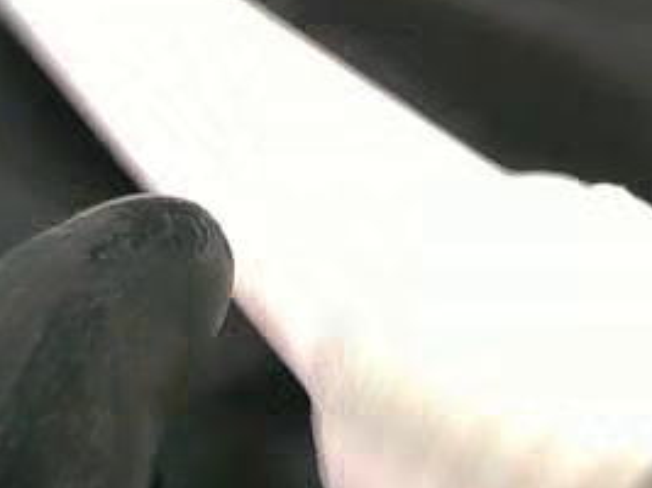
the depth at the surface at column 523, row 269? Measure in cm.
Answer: 9.0 centimetres
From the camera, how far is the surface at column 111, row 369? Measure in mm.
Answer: 75 millimetres
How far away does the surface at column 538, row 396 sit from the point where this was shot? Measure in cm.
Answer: 7.8 centimetres
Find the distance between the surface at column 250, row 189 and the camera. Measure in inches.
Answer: 5.0 inches
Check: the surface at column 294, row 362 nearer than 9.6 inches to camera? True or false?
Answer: true
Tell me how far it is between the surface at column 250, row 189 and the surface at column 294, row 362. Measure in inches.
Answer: 1.1 inches
